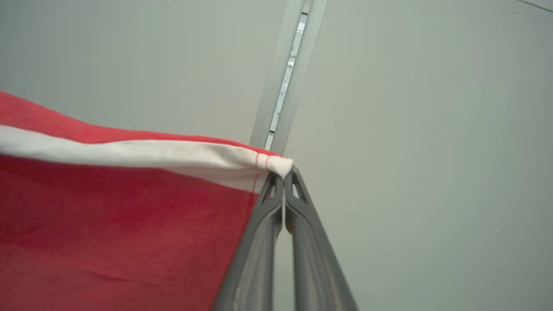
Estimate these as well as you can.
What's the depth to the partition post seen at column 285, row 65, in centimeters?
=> 49.5 centimeters
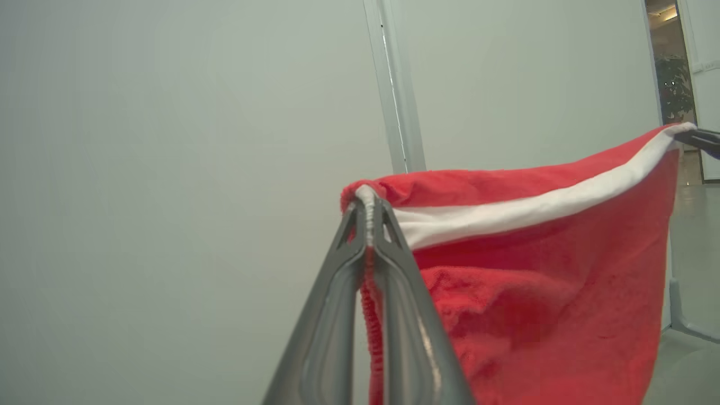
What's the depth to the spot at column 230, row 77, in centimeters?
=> 45.0 centimeters
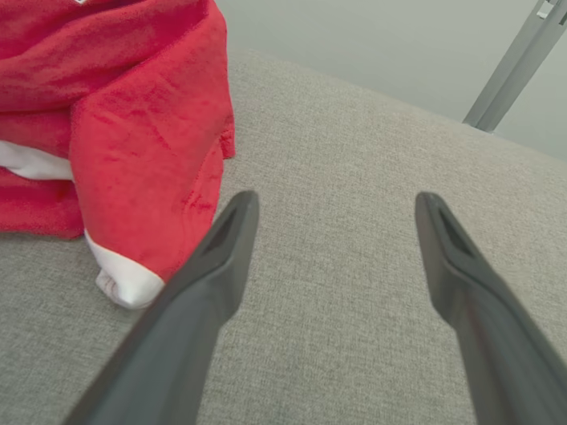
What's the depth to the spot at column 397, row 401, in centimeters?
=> 18.4 centimeters
